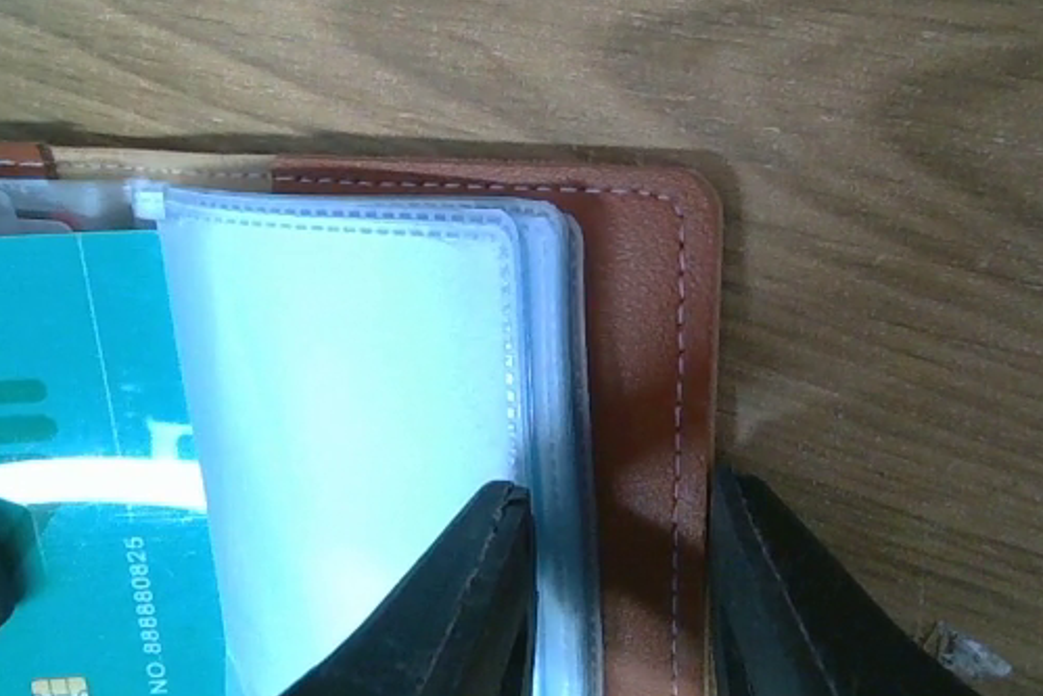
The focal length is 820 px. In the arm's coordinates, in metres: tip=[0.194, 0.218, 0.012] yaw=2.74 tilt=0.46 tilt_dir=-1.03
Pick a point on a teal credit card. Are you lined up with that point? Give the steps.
Teal credit card: pixel (70, 442)
Spot straight below the gripper: (625, 524)
Offset right in the picture ~ -0.082 m
Offset up in the picture ~ 0.001 m
Picture right, in the arm's axes = (cos(yaw), sin(yaw)) = (cos(2.74), sin(2.74)) = (-0.920, 0.391)
Picture up, in the arm's axes = (-sin(yaw), cos(yaw)) = (-0.391, -0.920)
Move = offset right * picture right + offset up * picture up = -0.082 * (-0.920, 0.391) + 0.001 * (-0.391, -0.920) = (0.075, -0.033) m
Target = tip + move = (0.194, 0.218) + (0.075, -0.033) = (0.269, 0.185) m
Length of the move = sqrt(0.075**2 + (-0.033)**2) = 0.082 m
Lined up (within 0.02 m)? 0.082 >= 0.02, so no
